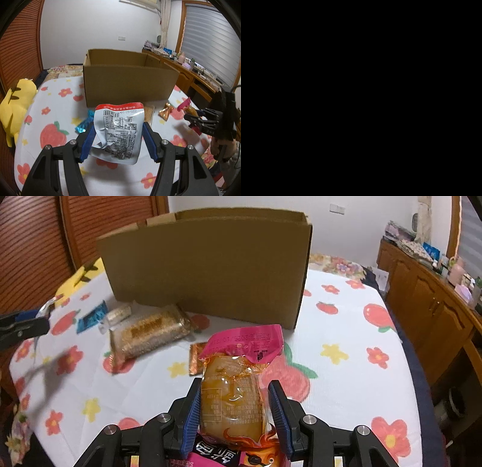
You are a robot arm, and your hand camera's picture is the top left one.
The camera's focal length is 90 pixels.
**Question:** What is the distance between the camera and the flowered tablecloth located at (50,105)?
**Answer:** 229 mm

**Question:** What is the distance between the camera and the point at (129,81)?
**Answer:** 229 mm

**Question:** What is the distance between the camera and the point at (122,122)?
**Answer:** 105 mm

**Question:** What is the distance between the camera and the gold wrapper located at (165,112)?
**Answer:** 263 mm

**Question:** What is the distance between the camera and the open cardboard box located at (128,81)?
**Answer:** 227 mm

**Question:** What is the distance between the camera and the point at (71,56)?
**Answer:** 1684 mm

